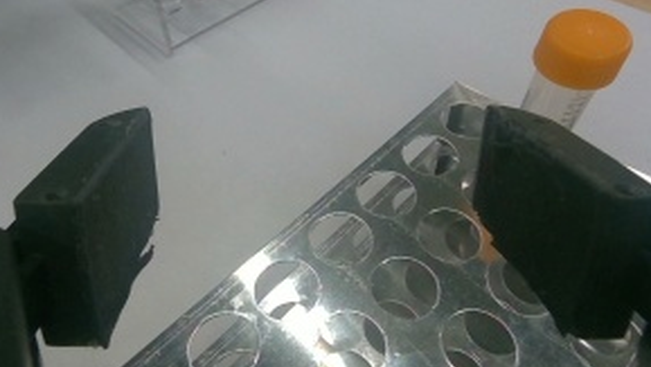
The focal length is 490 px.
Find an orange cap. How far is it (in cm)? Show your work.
Pixel: (584, 43)
Edges: (564, 84), (601, 11)
Size in pixels = √((601 - 564)² + (84 - 11)²) = 82 px
Real size ≈ 2.2 cm
Distance = focal length × real size / size in pixels = 490 × 2.2 / 82 = 13.1 cm
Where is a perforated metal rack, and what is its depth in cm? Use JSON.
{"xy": [375, 318], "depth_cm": 13.2}
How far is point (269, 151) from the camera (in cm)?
27.3
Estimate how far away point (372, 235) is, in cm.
15.0
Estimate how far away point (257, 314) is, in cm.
13.6
